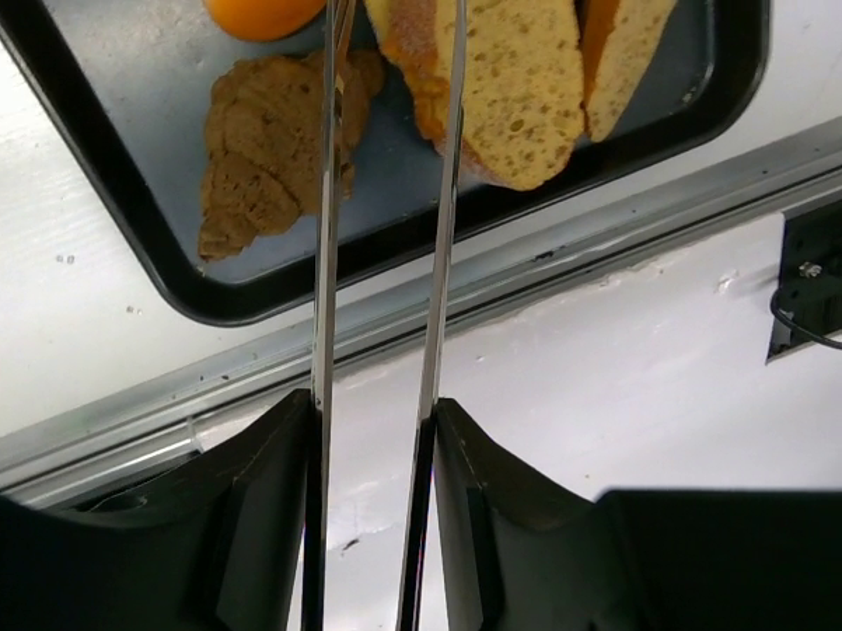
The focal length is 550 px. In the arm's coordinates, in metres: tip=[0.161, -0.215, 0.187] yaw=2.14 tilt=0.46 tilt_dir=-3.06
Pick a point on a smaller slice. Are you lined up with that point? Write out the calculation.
Smaller slice: at (622, 28)
Where the gripper would land: (311, 227)
Offset right in the image ≈ 0.143 m
Offset up in the image ≈ 0.097 m
Image right, in the arm's axes = (cos(yaw), sin(yaw)) = (cos(2.14), sin(2.14)) = (-0.539, 0.842)
Image up, in the arm's axes = (-sin(yaw), cos(yaw)) = (-0.842, -0.539)
Move = offset right * image right + offset up * image up = 0.143 * (-0.539, 0.842) + 0.097 * (-0.842, -0.539) = (-0.159, 0.068) m
New position = tip + move = (0.161, -0.215) + (-0.159, 0.068) = (0.002, -0.147) m
Length of the move = sqrt((-0.159)^2 + 0.068^2) = 0.173 m
Lined up (within 0.02 m)? 0.173 >= 0.02, so no
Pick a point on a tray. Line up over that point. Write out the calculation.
Tray: at (121, 70)
Where the gripper would land: (311, 227)
Offset right in the image ≈ -0.082 m
Offset up in the image ≈ 0.079 m
Image right, in the arm's axes = (cos(yaw), sin(yaw)) = (cos(2.14), sin(2.14)) = (-0.539, 0.842)
Image up, in the arm's axes = (-sin(yaw), cos(yaw)) = (-0.842, -0.539)
Move = offset right * image right + offset up * image up = -0.082 * (-0.539, 0.842) + 0.079 * (-0.842, -0.539) = (-0.022, -0.112) m
New position = tip + move = (0.161, -0.215) + (-0.022, -0.112) = (0.139, -0.327) m
Length of the move = sqrt((-0.022)^2 + (-0.112)^2) = 0.114 m
Lined up before moving (within 0.02 m)? 0.114 >= 0.02, so no
